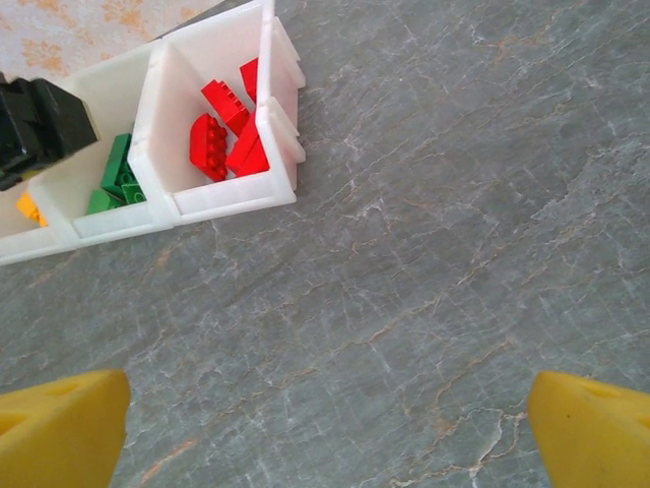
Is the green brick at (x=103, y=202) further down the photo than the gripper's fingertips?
no
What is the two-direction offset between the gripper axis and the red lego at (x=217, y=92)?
10.8 cm to the left / 3.4 cm up
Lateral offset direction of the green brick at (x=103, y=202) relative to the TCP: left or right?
left
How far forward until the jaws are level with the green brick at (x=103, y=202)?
about 29.4 cm
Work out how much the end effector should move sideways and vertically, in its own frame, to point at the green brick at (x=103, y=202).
22.1 cm to the left / 6.3 cm down
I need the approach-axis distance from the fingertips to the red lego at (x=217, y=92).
about 33.9 cm
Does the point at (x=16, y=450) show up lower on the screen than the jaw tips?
yes
